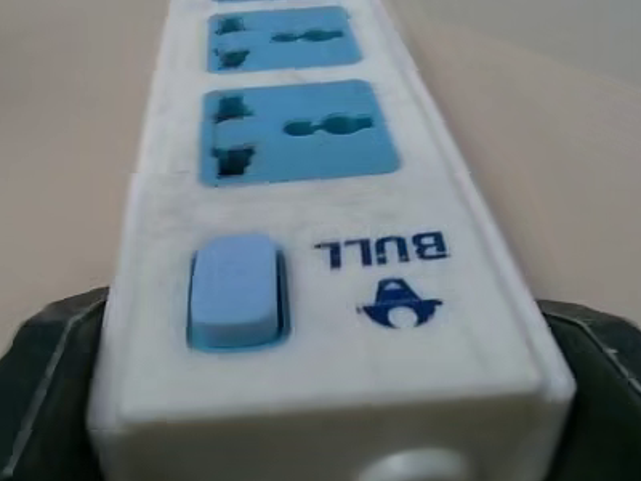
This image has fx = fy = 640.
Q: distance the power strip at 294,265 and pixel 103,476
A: ~3.4 centimetres
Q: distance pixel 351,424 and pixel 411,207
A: ~3.4 centimetres
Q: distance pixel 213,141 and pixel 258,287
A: ~3.9 centimetres
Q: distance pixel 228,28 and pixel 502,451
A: ~11.0 centimetres
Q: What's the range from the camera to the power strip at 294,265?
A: ~8.2 centimetres
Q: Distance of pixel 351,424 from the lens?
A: ~6.9 centimetres
